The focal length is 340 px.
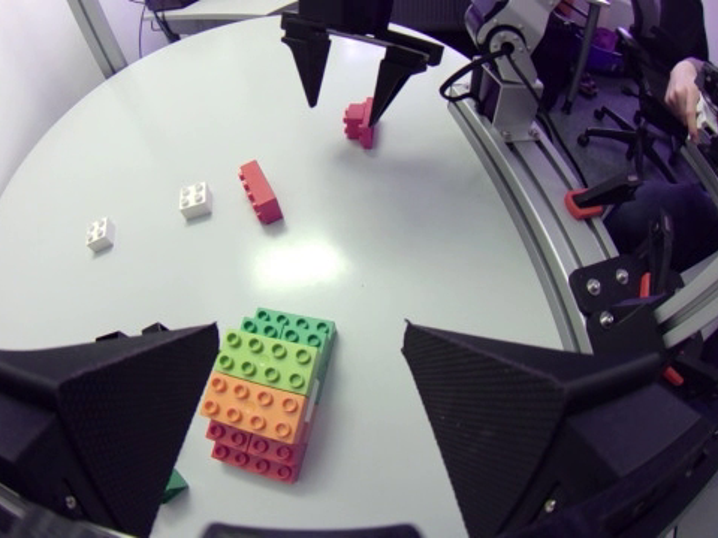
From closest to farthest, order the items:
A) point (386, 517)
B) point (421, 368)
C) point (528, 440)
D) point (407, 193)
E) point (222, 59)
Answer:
point (528, 440), point (421, 368), point (386, 517), point (407, 193), point (222, 59)

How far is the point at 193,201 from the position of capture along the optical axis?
1.043 feet

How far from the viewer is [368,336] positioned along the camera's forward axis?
26.6cm

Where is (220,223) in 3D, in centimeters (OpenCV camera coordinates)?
(-14.1, -4.6, 32.5)

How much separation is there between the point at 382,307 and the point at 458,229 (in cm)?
10.7

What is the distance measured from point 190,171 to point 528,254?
38.9 centimetres

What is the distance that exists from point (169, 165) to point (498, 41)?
40.7cm

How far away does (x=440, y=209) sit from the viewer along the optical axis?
0.324 meters

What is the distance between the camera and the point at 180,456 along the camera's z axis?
21.5 cm

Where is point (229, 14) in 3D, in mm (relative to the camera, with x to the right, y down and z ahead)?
(-334, -705, 695)

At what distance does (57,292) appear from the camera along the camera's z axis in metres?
0.288

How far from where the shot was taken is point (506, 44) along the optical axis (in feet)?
0.768

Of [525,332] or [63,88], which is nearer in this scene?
[525,332]

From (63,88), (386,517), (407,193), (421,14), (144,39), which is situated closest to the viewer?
(386,517)

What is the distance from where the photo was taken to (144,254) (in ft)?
1.018

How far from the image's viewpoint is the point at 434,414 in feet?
0.318

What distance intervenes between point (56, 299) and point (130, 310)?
5.20 inches

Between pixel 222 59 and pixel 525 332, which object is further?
pixel 222 59

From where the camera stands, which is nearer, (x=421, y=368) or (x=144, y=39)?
(x=421, y=368)

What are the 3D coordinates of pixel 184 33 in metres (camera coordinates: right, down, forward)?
(-0.664, -0.939, 0.981)

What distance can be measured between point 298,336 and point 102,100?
707mm

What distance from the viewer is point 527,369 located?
0.059m

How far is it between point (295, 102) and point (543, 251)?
0.365 meters
